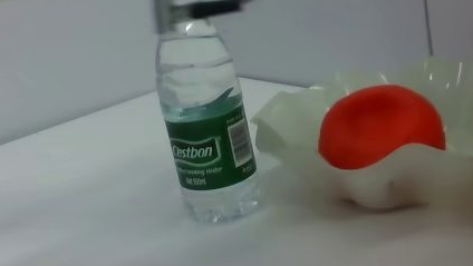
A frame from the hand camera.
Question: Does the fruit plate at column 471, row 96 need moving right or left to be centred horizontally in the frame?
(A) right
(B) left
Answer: (B) left

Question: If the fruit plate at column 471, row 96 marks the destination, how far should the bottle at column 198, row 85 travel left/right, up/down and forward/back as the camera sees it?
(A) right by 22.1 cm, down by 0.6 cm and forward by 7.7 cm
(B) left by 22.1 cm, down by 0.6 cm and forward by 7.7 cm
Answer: (A) right by 22.1 cm, down by 0.6 cm and forward by 7.7 cm

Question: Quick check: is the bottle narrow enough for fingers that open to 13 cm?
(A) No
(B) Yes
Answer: (B) Yes

